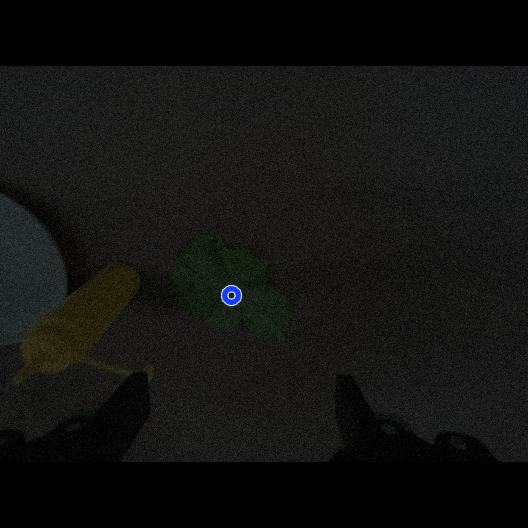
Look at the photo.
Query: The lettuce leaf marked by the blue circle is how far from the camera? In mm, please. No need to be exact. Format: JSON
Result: {"estimate_mm": 383}
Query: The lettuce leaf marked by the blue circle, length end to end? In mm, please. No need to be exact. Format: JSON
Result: {"estimate_mm": 158}
